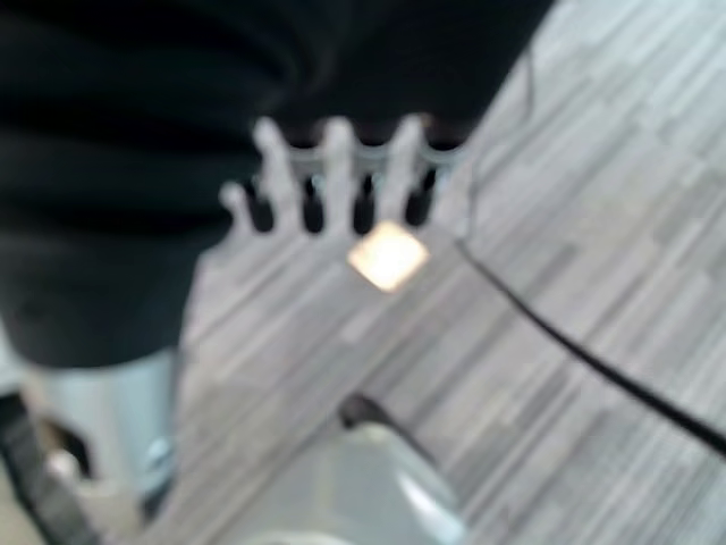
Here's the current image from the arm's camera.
Subtracting the depth of the surface at (157, 281) from that of the surface at (137, 503) gives 4.2 centimetres.
Subtracting the depth of the surface at (99, 464) from that of the surface at (694, 195) gives 61.0 centimetres.
Subtracting the depth of the surface at (448, 123) from that of the surface at (391, 374) gives 54.1 centimetres.
Looking through the camera, the surface at (520, 480) is about 57.3 centimetres away.
Measured in 3D, the distance from the surface at (99, 464) to the surface at (694, 195) is 100.7 centimetres.
